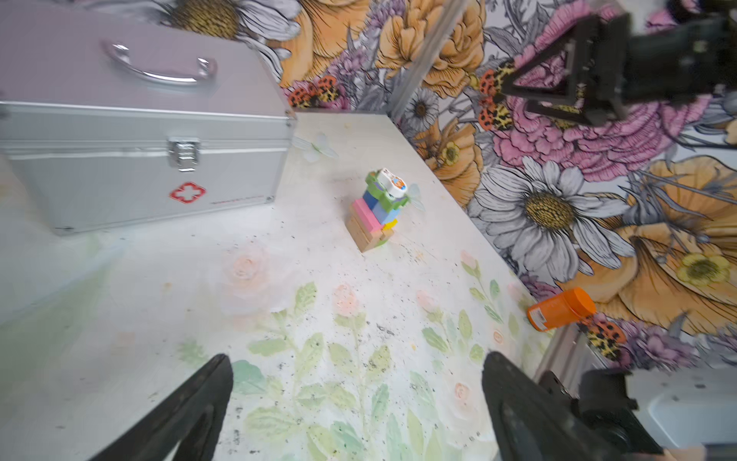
How far to the left or right of where the gripper is pointing is the pink block located at (364, 213) in inches?
Answer:
right: 0.5 in
Tell me whether the jaws would still fall short of the pink block located at (364, 213) once pushed 18 in along their axis.
Answer:
no
